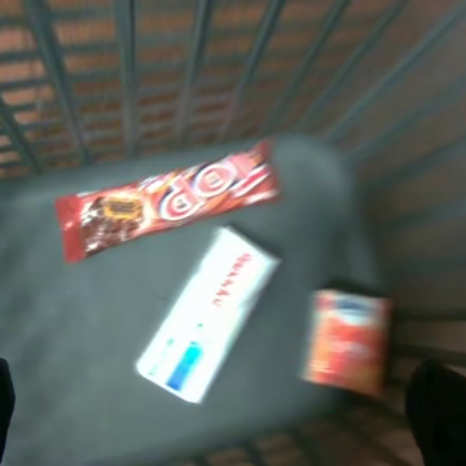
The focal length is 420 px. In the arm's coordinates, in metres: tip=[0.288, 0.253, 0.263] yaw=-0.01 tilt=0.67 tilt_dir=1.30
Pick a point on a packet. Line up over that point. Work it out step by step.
Packet: pixel (109, 215)
Spot straight below the gripper: (142, 334)
Offset right in the picture ≈ -0.029 m
Offset up in the picture ≈ 0.089 m
Picture right, in the arm's axes = (cos(yaw), sin(yaw)) = (cos(-0.01), sin(-0.01)) = (1.000, -0.010)
Picture up, in the arm's axes = (-sin(yaw), cos(yaw)) = (0.010, 1.000)
Move = offset right × picture right + offset up × picture up = -0.029 × (1.000, -0.010) + 0.089 × (0.010, 1.000) = (-0.028, 0.089) m
Target = tip + move = (0.288, 0.253) + (-0.028, 0.089) = (0.260, 0.342) m
Length of the move = √((-0.028)² + 0.089²) = 0.093 m
Lined up before moving (within 0.02 m)? 0.093 ≥ 0.02, so no
